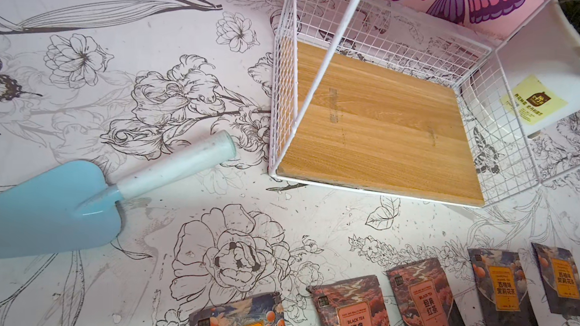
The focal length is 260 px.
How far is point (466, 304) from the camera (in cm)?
29.9
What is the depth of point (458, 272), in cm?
31.2
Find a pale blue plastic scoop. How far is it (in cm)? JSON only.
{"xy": [58, 213], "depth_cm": 20.3}
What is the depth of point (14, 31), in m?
0.247
